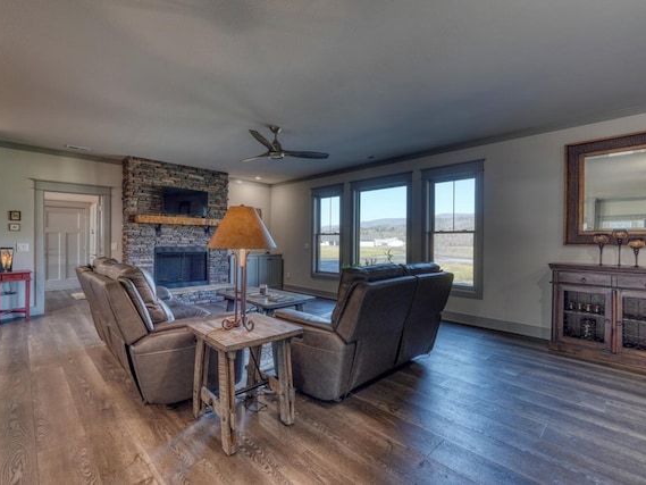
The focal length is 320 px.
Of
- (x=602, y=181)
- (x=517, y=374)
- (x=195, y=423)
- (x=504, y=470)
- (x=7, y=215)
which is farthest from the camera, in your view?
(x=7, y=215)

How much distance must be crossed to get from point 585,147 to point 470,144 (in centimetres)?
134

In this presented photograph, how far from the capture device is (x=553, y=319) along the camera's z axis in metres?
3.78

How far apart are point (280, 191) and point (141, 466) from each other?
682 cm

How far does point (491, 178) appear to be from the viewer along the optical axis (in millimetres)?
4630

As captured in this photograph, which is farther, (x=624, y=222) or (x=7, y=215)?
(x=7, y=215)

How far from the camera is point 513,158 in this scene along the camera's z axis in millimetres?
4420

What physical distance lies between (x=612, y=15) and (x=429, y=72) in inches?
46.4

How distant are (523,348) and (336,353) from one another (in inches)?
107

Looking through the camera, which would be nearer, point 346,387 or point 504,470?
point 504,470

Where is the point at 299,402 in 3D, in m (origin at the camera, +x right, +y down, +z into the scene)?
(-0.19, 1.26, 2.55)

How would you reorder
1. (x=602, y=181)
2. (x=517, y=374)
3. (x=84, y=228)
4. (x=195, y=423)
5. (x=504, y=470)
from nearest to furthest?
(x=504, y=470) → (x=195, y=423) → (x=517, y=374) → (x=602, y=181) → (x=84, y=228)

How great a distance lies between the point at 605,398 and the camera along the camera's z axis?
267 cm

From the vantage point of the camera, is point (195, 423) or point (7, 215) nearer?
point (195, 423)

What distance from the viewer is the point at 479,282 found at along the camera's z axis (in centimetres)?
475

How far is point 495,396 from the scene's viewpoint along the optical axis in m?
2.66

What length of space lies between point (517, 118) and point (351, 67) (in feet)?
7.68

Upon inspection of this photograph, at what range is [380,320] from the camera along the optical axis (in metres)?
2.59

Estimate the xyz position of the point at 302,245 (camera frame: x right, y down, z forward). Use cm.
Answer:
(-48, 8, 756)

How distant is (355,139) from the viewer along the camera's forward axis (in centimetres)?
469

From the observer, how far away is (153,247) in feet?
20.2

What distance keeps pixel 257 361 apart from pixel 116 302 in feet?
3.64

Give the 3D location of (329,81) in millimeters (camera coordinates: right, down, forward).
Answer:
(62, -1481, 2985)
